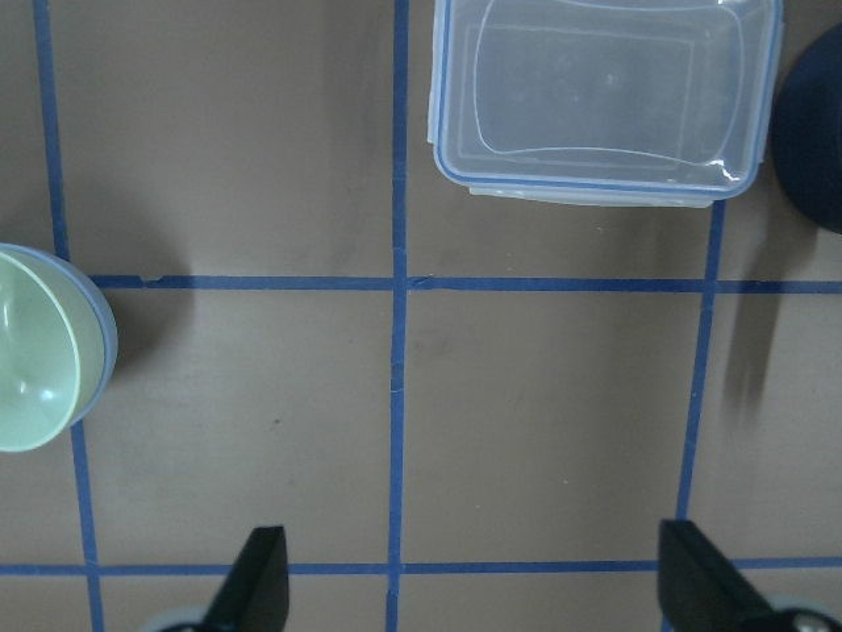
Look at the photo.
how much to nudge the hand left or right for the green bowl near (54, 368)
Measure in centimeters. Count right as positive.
-28.3
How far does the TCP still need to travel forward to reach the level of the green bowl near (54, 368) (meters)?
0.286
